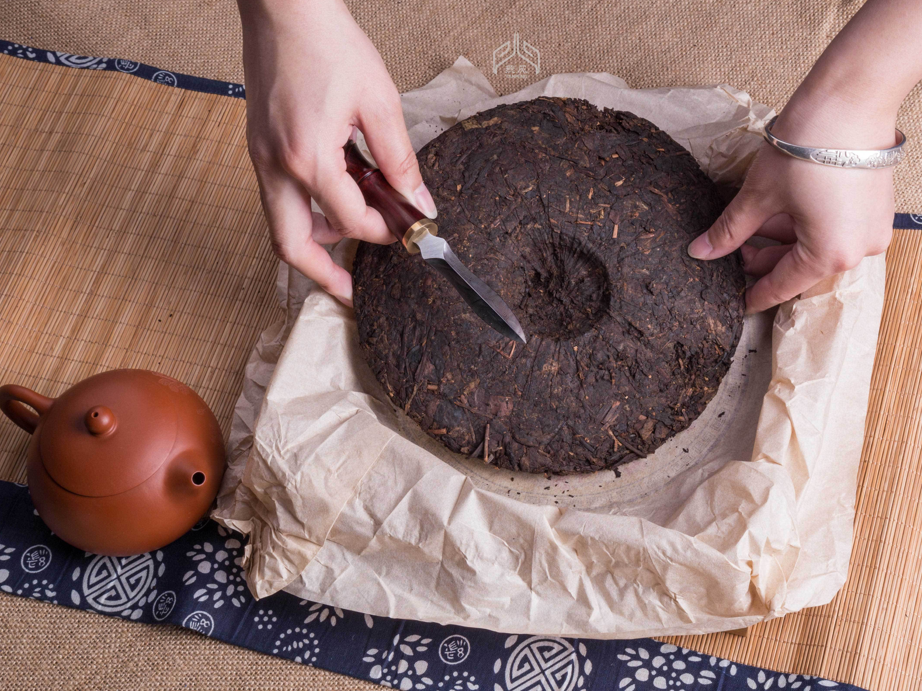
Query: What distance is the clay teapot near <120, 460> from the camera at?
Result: Approximately 21.0 inches.
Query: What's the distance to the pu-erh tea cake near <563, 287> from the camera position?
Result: Approximately 23.0 inches.
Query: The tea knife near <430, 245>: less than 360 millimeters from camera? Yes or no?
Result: No.
